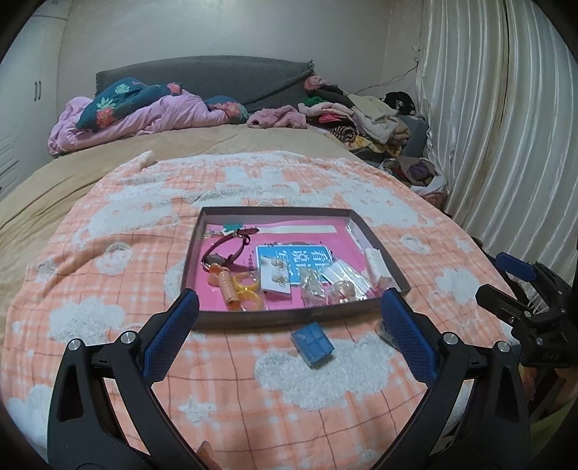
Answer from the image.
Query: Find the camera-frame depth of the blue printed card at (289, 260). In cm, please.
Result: 34.6 cm
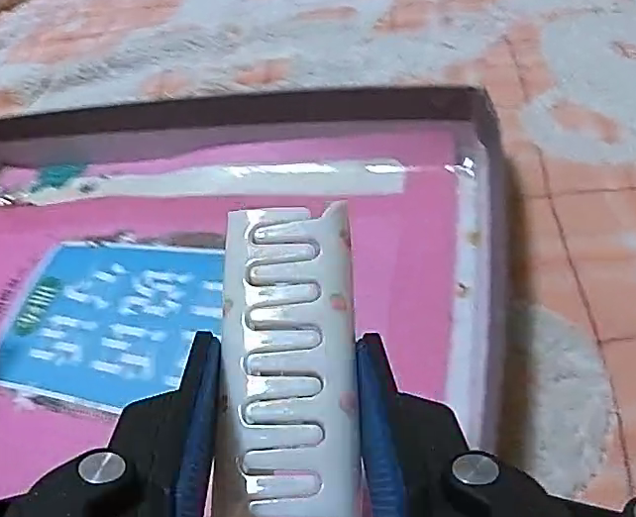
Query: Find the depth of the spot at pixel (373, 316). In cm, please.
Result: 22.6 cm
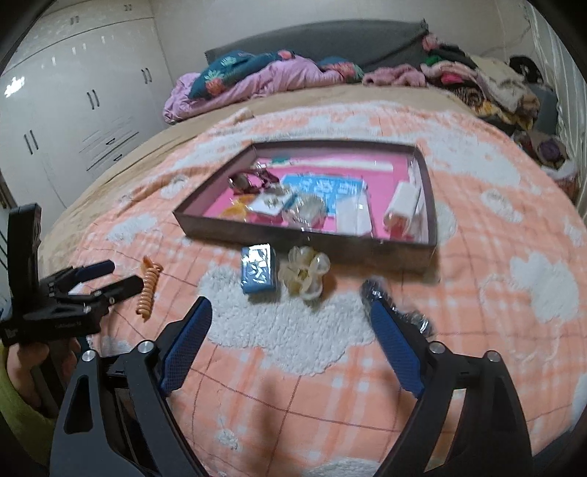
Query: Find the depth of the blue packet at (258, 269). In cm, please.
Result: 20.2 cm
